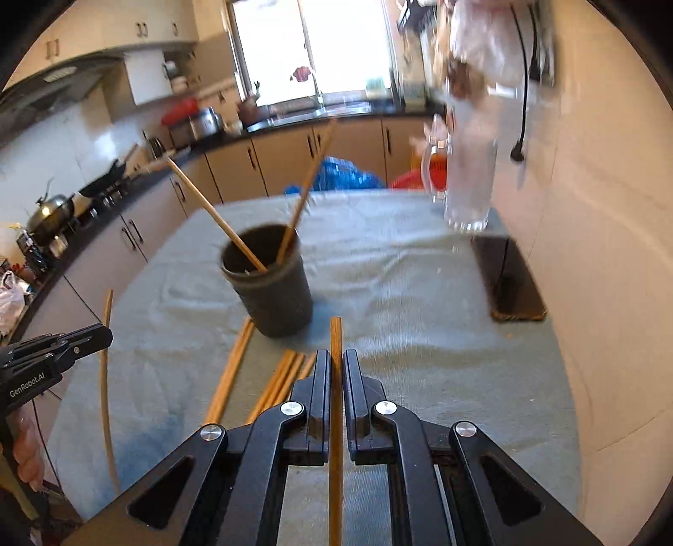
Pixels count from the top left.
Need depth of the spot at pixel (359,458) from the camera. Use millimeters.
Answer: 64 millimeters
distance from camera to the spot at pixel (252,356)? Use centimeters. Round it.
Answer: 27 centimeters
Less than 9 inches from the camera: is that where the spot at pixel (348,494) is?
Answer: yes
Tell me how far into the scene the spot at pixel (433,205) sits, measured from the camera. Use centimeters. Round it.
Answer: 45 centimeters
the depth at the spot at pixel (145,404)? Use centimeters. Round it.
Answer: 23 centimeters
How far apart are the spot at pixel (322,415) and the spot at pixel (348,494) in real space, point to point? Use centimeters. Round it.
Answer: 15 centimeters
